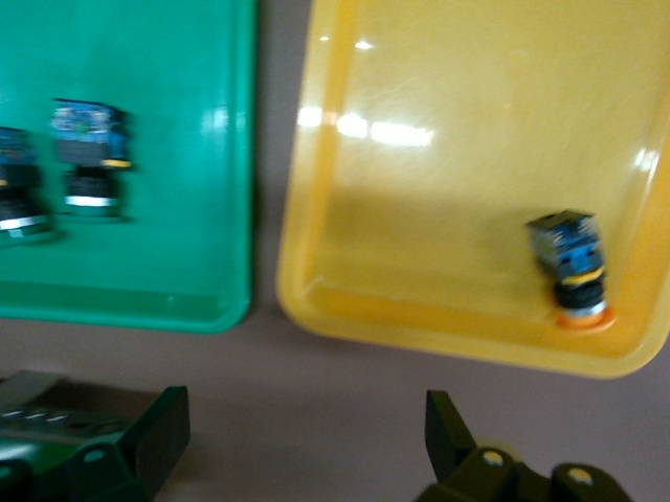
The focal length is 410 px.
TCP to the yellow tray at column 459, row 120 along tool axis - 12.3 centimetres
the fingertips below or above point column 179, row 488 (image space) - above
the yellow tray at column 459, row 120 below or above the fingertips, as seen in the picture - above
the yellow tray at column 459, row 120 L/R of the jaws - right
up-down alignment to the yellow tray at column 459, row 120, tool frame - 13.5 centimetres up
